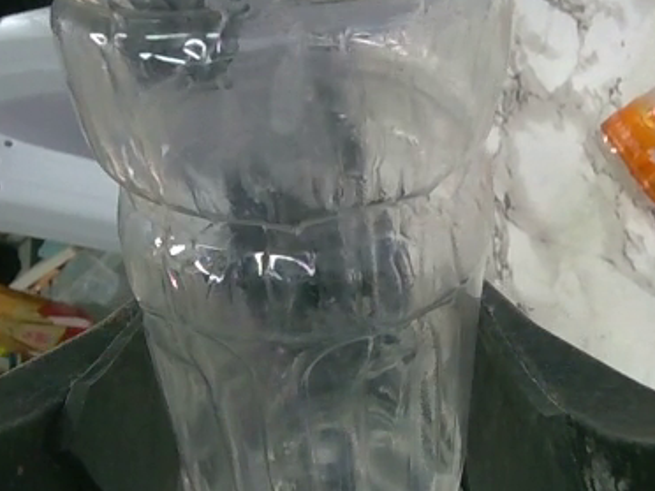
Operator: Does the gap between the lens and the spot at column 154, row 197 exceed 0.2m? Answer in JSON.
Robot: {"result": false}
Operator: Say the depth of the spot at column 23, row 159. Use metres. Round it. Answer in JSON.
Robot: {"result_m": 0.45}
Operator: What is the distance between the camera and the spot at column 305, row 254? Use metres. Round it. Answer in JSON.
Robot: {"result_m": 0.09}
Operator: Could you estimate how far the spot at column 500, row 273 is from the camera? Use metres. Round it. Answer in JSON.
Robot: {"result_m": 0.52}
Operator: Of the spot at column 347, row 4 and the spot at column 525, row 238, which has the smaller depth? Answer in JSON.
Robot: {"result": "spot at column 347, row 4"}
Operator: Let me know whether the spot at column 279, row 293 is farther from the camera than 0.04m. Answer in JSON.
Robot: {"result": true}
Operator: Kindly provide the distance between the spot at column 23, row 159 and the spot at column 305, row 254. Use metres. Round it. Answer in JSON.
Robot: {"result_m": 0.41}
